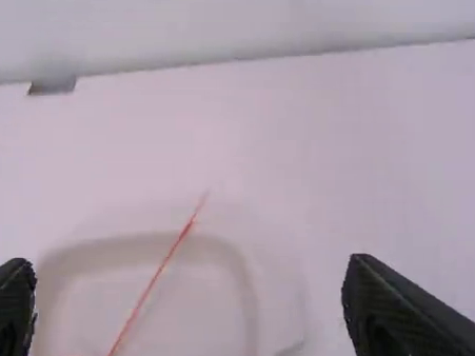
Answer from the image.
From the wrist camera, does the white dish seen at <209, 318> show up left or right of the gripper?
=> right
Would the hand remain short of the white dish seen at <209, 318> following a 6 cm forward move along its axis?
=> Yes.
